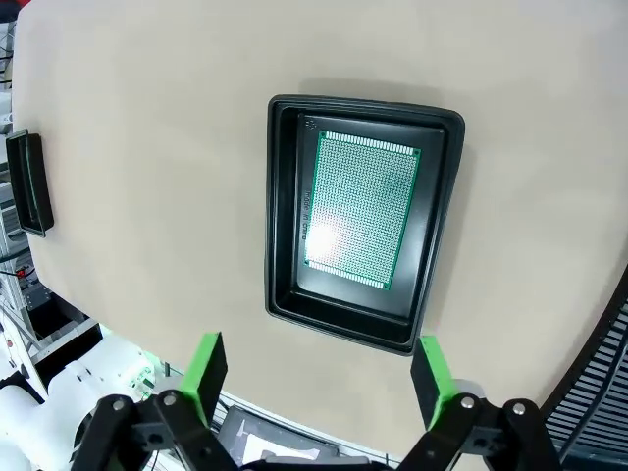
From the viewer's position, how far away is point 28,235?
22.37 inches

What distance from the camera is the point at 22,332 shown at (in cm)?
155.7

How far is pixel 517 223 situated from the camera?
233mm

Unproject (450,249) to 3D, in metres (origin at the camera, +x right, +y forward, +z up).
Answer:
(0.107, 0.261, -0.004)

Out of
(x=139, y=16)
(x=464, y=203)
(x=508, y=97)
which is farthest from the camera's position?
(x=139, y=16)

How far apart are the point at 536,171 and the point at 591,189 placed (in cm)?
4.9

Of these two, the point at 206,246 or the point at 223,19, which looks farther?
the point at 206,246

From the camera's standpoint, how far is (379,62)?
232 mm

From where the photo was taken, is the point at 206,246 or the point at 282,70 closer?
the point at 282,70

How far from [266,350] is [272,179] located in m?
0.204

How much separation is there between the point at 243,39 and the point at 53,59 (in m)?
0.372

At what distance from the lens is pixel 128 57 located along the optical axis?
1.039 ft

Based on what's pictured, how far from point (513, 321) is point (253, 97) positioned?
29.3 centimetres

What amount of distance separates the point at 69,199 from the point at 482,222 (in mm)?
553

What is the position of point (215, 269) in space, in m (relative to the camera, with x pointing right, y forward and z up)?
(-0.107, 0.366, -0.026)

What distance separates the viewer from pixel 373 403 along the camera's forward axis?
345 millimetres

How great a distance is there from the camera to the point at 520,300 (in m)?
0.250

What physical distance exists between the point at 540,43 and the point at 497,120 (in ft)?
0.227

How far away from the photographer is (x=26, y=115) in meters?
0.447

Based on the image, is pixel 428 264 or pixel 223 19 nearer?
pixel 428 264

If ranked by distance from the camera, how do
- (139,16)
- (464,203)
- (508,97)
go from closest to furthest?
(508,97) → (464,203) → (139,16)

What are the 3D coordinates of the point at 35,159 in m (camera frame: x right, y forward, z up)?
(-0.462, 0.436, 0.141)

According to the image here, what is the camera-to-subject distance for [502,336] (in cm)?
26.5
